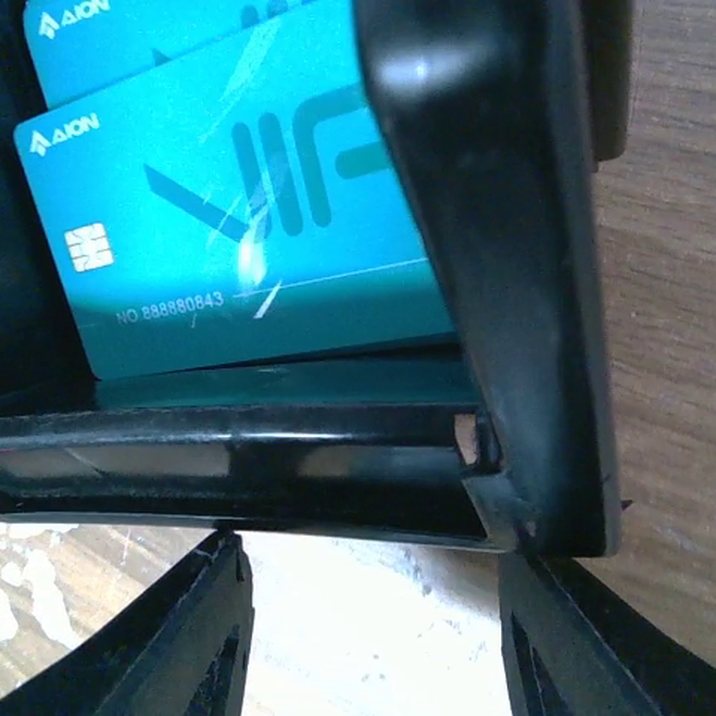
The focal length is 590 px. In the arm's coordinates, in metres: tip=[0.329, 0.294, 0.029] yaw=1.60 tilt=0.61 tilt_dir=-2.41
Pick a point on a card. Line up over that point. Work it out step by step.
Card: at (218, 194)
Spot straight below the gripper: (413, 531)
Offset right in the image ≈ -0.027 m
Offset up in the image ≈ 0.062 m
Image right, in the arm's axes = (cos(yaw), sin(yaw)) = (cos(1.60), sin(1.60)) = (-0.029, 1.000)
Image up, in the arm's axes = (-sin(yaw), cos(yaw)) = (-1.000, -0.029)
Move = offset right × image right + offset up × image up = -0.027 × (-0.029, 1.000) + 0.062 × (-1.000, -0.029) = (-0.061, -0.029) m
New position = tip + move = (0.329, 0.294) + (-0.061, -0.029) = (0.268, 0.265) m
Length of the move = √((-0.061)² + (-0.029)²) = 0.068 m
Already lined up (within 0.02 m)? 0.068 ≥ 0.02, so no
